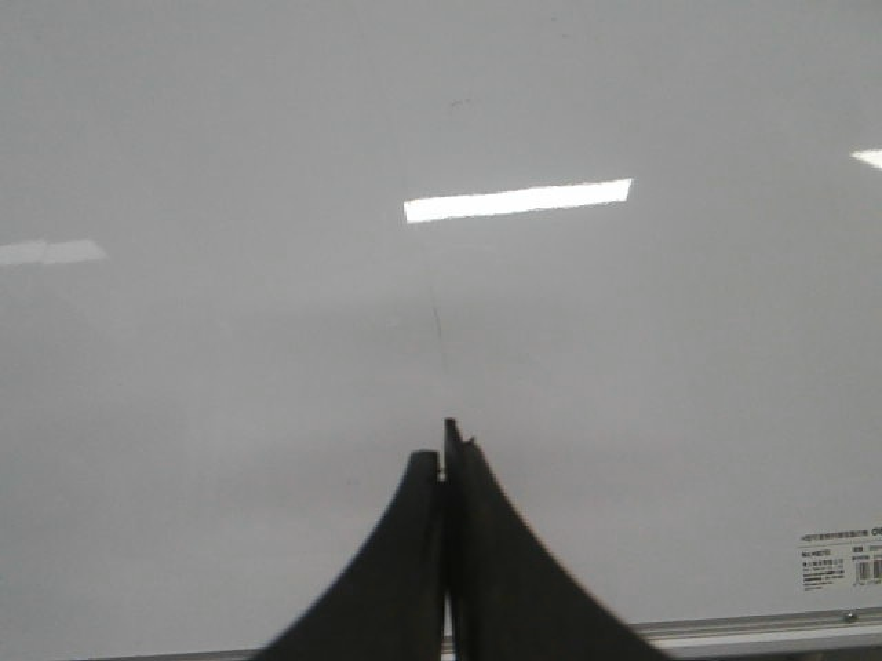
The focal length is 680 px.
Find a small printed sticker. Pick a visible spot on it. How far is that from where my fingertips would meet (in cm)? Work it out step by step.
Where the fingertips would meet: pixel (454, 500), depth ≈ 11.7 cm
Small printed sticker: pixel (841, 562), depth ≈ 31.3 cm
Forward = object depth − fingertip depth = 31.3 − 11.7 = 19.6 cm
Right of the fingertips ≈ 18.2 cm
Down from the fingertips ≈ 8.2 cm
Total distance = √(forward² + right² + down²) = √(19.6² + 18.2² + 8.2²) = 28.0 cm
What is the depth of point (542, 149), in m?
0.302
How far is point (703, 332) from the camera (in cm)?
30.2
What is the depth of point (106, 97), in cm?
31.3
